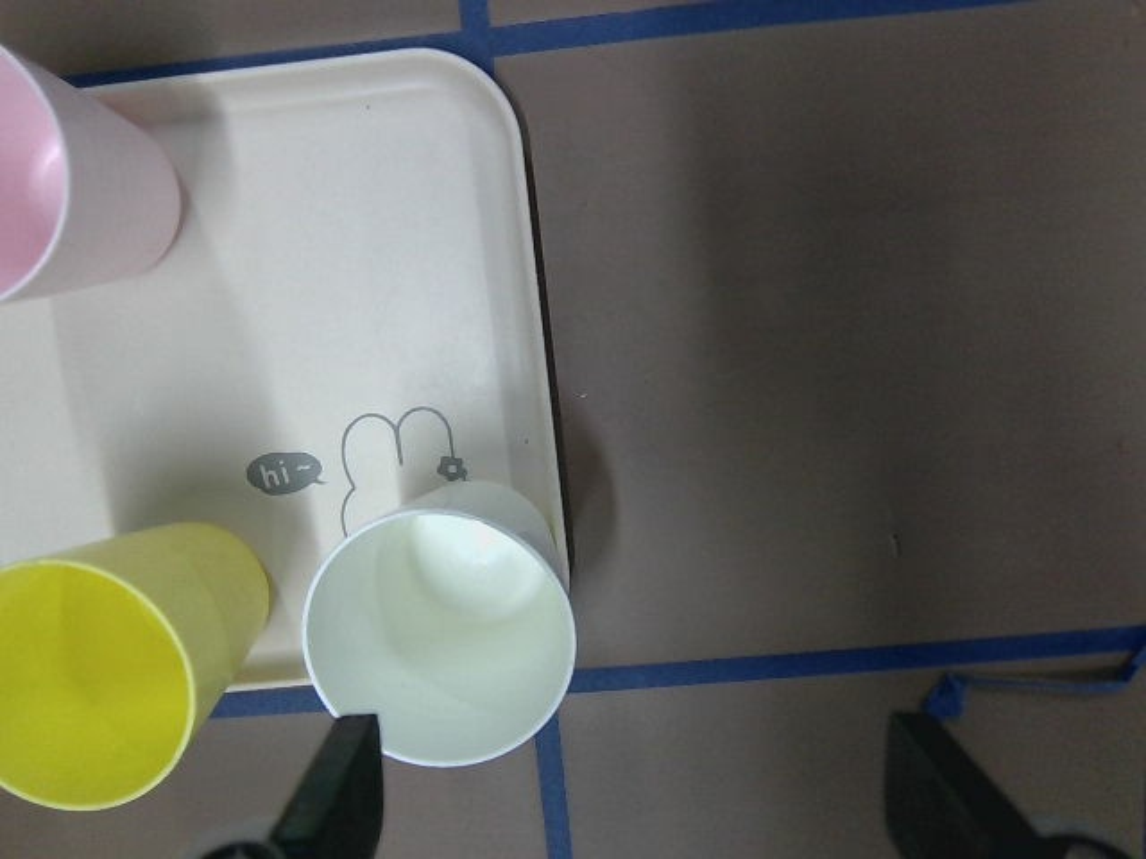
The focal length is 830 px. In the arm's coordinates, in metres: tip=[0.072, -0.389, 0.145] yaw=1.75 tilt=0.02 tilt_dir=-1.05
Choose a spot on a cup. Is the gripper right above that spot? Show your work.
Cup: at (129, 630)
Going straight down, the gripper lands at: (621, 535)
Offset right in the image ≈ -0.173 m
Offset up in the image ≈ -0.022 m
Image right, in the arm's axes = (cos(yaw), sin(yaw)) = (cos(1.75), sin(1.75)) = (-0.178, 0.984)
Image up, in the arm's axes = (-sin(yaw), cos(yaw)) = (-0.984, -0.178)
Move = offset right * image right + offset up * image up = -0.173 * (-0.178, 0.984) + (-0.022) * (-0.984, -0.178) = (0.052, -0.166) m
Target = tip + move = (0.072, -0.389) + (0.052, -0.166) = (0.124, -0.555) m
Length of the move = sqrt(0.052^2 + (-0.166)^2) = 0.174 m
Lined up (within 0.02 m)? 0.174 >= 0.02, so no
